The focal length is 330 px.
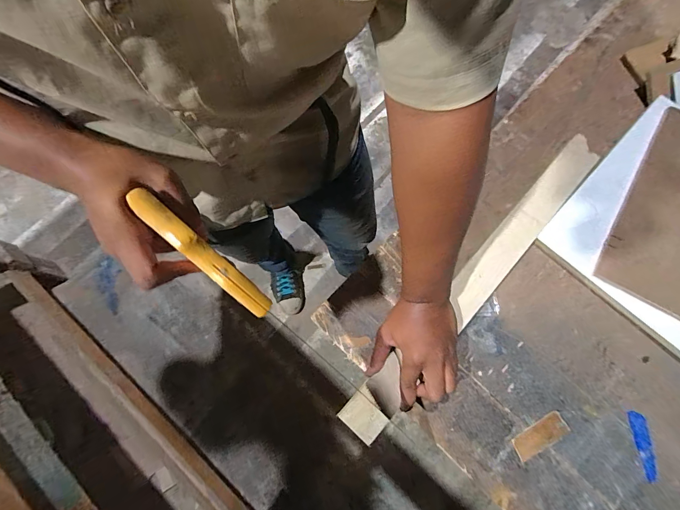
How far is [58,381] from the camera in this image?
4.176 feet

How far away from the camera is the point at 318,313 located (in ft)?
1.52

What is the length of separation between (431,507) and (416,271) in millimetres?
1043

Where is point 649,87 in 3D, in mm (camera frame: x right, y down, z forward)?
(504, -273, 533)

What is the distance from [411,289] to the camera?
15.21 inches

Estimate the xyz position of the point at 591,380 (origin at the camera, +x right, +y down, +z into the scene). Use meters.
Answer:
(0.329, 0.165, 0.426)

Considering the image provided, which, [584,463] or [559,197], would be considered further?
[559,197]

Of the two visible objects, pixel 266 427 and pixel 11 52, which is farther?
pixel 266 427

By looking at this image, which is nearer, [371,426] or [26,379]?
[371,426]

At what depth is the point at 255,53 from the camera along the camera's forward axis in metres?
0.23

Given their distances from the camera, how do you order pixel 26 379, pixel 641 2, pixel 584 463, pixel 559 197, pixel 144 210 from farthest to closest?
pixel 26 379 > pixel 641 2 > pixel 559 197 > pixel 584 463 > pixel 144 210

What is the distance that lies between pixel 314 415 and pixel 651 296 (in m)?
0.98

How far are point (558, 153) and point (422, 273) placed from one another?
34.7 cm

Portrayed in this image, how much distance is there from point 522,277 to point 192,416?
1125 mm

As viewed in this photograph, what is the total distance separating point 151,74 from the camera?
206 millimetres

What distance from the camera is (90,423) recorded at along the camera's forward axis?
4.004ft

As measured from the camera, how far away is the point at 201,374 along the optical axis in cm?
117.4

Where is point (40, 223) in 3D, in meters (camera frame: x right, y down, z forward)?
(-1.152, -0.119, 1.305)

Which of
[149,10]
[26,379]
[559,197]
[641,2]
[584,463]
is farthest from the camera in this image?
[26,379]

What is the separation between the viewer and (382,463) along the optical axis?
42.34 inches

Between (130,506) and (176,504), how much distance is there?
0.475 ft

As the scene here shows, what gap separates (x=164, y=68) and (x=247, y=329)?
3.543 feet

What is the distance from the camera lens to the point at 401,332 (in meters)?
0.40
